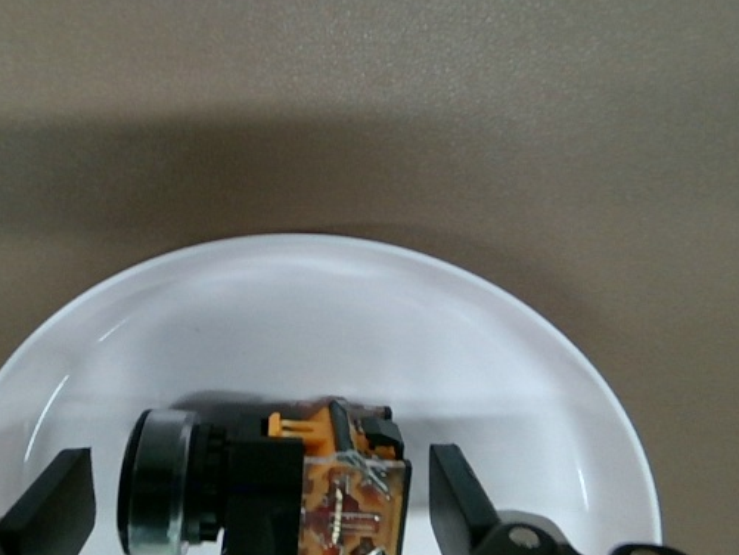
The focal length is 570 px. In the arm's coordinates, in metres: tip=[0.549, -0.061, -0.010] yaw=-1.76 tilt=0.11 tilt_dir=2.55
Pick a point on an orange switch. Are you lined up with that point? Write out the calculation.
Orange switch: pixel (267, 498)
Where the gripper would land: (260, 456)
Gap right in the picture ≈ 0.004 m
Gap up in the picture ≈ 0.009 m (as if seen from straight overhead; perspective puts the point's pixel below the landing spot)
Picture right, in the arm's axes = (cos(yaw), sin(yaw)) = (cos(-1.76), sin(-1.76)) = (-0.188, -0.982)
Picture up, in the arm's axes = (-sin(yaw), cos(yaw)) = (0.982, -0.188)
Move = gap right · picture right + gap up · picture up = 0.004 · (-0.188, -0.982) + 0.009 · (0.982, -0.188) = (0.008, -0.006) m
Goal = tip + move = (0.549, -0.061) + (0.008, -0.006) = (0.557, -0.067) m
Distance to move = √(0.008² + (-0.006)²) = 0.010 m
Lined up (within 0.02 m)? 0.010 < 0.02, so yes
